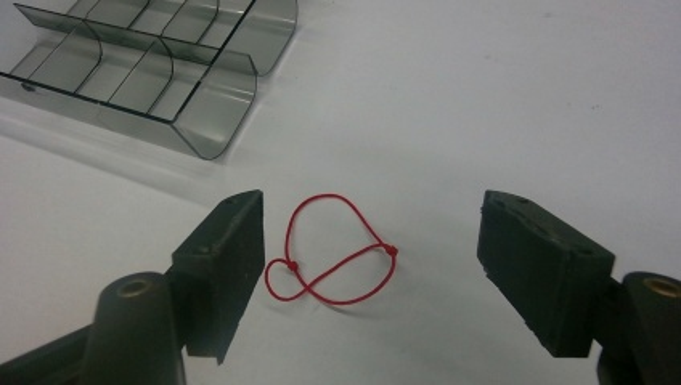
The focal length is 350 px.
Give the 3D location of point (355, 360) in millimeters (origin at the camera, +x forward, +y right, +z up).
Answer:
(144, 7, -70)

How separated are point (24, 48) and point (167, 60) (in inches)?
4.52

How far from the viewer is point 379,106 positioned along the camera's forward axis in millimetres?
197

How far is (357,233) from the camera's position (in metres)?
0.167

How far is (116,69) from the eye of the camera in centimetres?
22.8

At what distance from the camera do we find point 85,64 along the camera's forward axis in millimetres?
225

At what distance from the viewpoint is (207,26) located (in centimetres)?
23.6

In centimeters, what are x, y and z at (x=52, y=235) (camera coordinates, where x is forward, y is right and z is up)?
(18.3, -15.2, -2.3)

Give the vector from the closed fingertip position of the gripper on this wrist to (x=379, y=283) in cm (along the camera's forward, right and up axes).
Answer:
(4.4, 0.9, -3.4)

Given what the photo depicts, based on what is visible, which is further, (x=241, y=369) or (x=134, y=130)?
(x=134, y=130)

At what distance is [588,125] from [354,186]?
125mm

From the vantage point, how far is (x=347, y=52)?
0.217m

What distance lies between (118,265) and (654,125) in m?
0.278

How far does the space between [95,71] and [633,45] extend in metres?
0.331

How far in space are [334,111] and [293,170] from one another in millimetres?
43

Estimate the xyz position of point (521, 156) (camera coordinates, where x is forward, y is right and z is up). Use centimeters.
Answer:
(17.5, 9.1, 1.8)

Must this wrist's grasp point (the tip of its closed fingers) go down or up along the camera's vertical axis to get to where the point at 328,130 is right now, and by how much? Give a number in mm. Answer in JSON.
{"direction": "up", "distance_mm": 40}

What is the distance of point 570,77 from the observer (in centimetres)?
19.2

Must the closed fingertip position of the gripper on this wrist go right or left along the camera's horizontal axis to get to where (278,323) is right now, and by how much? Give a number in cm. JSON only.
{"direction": "left", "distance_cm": 3.6}

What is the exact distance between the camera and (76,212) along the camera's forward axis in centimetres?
18.8

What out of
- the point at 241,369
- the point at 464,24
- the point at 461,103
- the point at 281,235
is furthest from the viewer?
the point at 464,24

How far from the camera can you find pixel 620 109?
0.181 metres

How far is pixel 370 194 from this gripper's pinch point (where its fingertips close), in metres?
0.063

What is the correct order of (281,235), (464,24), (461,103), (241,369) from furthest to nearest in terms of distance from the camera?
(464,24) > (461,103) > (281,235) > (241,369)

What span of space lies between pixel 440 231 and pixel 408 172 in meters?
0.034

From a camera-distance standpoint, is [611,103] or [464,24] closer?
[611,103]
